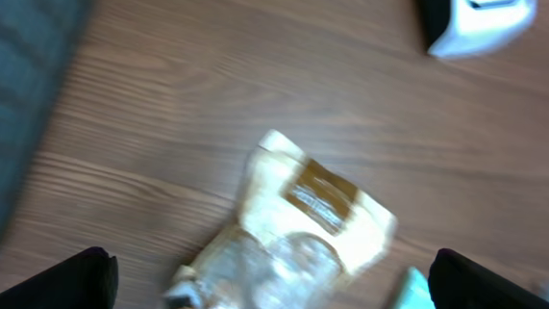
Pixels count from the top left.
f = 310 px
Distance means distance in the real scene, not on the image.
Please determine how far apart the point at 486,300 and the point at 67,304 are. 10 cm
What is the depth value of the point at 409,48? 38 cm
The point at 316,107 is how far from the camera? 35 cm
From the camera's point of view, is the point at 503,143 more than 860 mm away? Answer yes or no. no
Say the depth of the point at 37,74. 24 cm
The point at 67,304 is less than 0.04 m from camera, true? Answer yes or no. no
